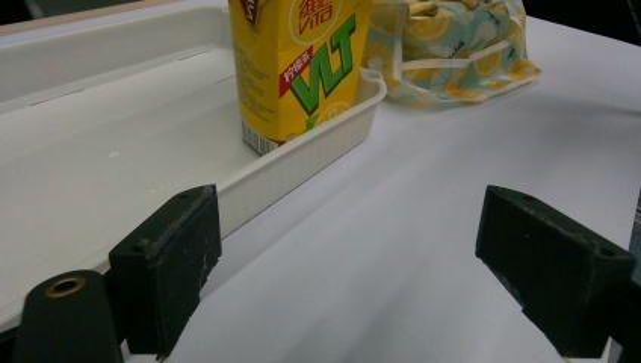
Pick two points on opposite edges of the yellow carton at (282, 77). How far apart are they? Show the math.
Actual size ≈ 7.5 cm
Edge pixels: (236, 77), (357, 77)
Size in the image = 357 - 236 = 121 px
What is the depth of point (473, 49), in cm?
30.0
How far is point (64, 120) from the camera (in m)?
0.228
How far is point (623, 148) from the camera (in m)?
0.262
